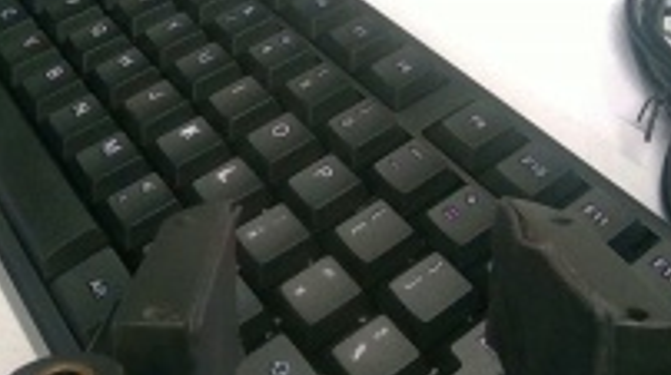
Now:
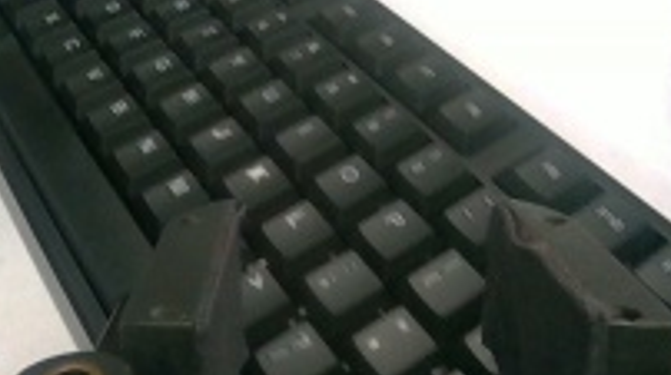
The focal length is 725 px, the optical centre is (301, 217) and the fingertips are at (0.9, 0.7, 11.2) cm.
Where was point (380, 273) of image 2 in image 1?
[307, 223]
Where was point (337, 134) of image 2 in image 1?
[270, 94]
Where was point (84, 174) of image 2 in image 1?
[20, 140]
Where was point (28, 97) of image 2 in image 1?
out of view
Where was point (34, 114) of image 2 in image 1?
out of view
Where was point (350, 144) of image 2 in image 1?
[283, 102]
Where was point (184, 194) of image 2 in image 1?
[115, 153]
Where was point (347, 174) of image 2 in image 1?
[278, 130]
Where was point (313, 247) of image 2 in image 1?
[243, 200]
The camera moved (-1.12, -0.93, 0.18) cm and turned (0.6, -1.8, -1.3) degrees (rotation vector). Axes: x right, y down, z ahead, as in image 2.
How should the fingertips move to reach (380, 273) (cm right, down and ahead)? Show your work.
In image 1: (307, 223)
Lens distortion: small
Corrected for the turn = (307, 223) rotated by (-0.6, 1.8, 1.3) degrees = (330, 231)
Shift in x = 330 − 380 = -50 px
Pixels from centre = 330 − 301 = 29 px
Depth = (focal length × move right − pixels from centre × move ahead) ÷ shift = (725 × (-1.12) − 29 × 0.18) ÷ (-50) = (-812 − 5.22) ÷ (-50) = -817.22 ÷ (-50) = 16.3 cm
Right of the camera = (x − centre x) × depth ÷ focal length = (380 − 301) × 16.3 ÷ 725 = 1.8 cm
Down from the camera = (y − centre y) × depth ÷ focal length = (273 − 217) × 16.3 ÷ 725 = 1.3 cm
From the fingertips = (right, down, depth) − fingertips = (1.8, 1.3, 16.3) − (0.9, 0.7, 11.2) = (0.9, 0.6, 5.1) cm
Between the fingers? no
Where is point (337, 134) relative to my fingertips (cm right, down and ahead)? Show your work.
In image 1: (270, 94)
Lens distortion: small
Corrected for the turn = (270, 94) rotated by (-0.6, 1.8, 1.3) degrees = (296, 101)
Shift in x = 296 − 337 = -41 px
Pixels from centre = 296 − 301 = -5 px
Depth = (focal length × move right − pixels from centre × move ahead) ÷ shift = (725 × (-1.12) − (-5) × 0.18) ÷ (-41) = (-812 − (-0.9)) ÷ (-41) = -811.1 ÷ (-41) = 19.8 cm
Right of the camera = (x − centre x) × depth ÷ focal length = (337 − 301) × 19.8 ÷ 725 = 1.0 cm
Down from the camera = (y − centre y) × depth ÷ focal length = (134 − 217) × 19.8 ÷ 725 = -2.3 cm
From the fingertips = (right, down, depth) − fingertips = (1.0, -2.3, 19.8) − (0.9, 0.7, 11.2) = (0.1, -3.0, 8.6) cm
Between the fingers? no
